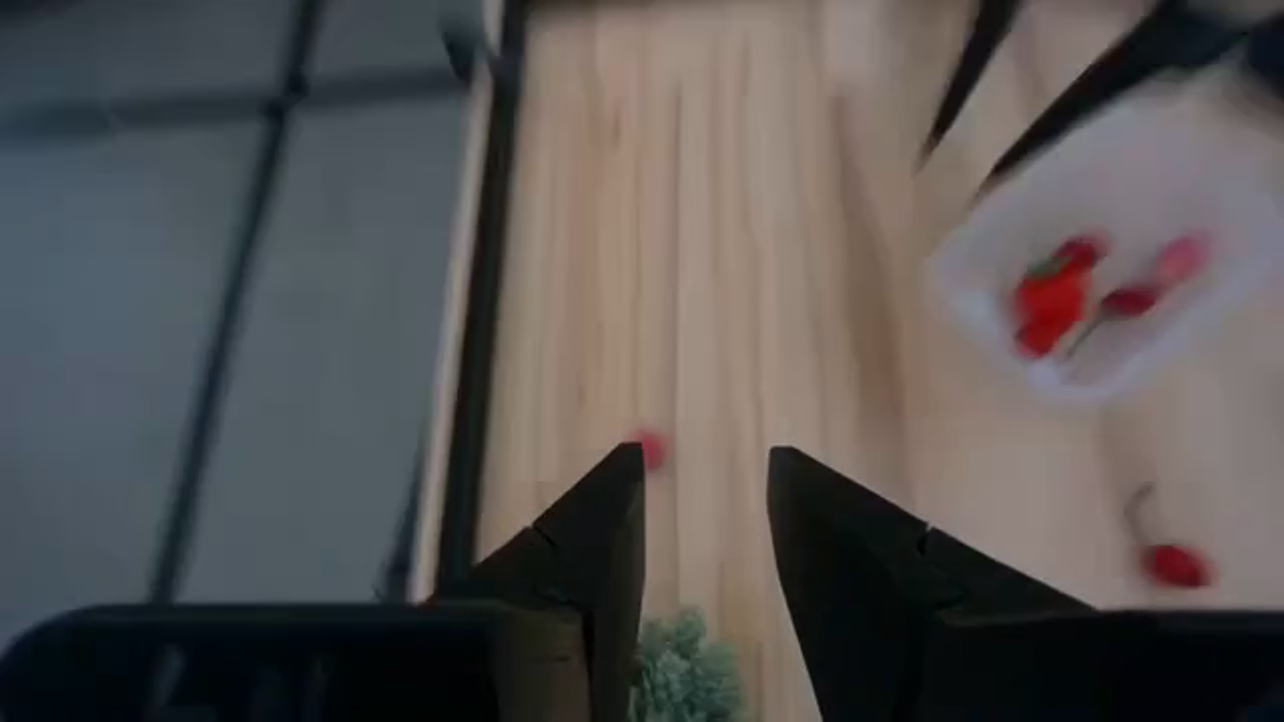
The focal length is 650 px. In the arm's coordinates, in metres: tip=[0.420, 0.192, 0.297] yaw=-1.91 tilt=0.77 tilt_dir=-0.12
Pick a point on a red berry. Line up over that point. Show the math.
Red berry: at (1174, 564)
Where the gripper would land: (769, 596)
Offset right in the image: about 0.218 m
Offset up in the image: about 0.013 m
Image right, in the arm's axes = (cos(yaw), sin(yaw)) = (cos(-1.91), sin(-1.91)) = (-0.333, -0.943)
Image up, in the arm's axes = (-sin(yaw), cos(yaw)) = (0.943, -0.333)
Move = offset right * image right + offset up * image up = 0.218 * (-0.333, -0.943) + 0.013 * (0.943, -0.333) = (-0.060, -0.210) m
Target = tip + move = (0.420, 0.192) + (-0.060, -0.210) = (0.360, -0.018) m
Distance to move = sqrt((-0.060)^2 + (-0.210)^2) = 0.218 m
Lined up to begin with (within 0.02 m)? 0.218 >= 0.02, so no
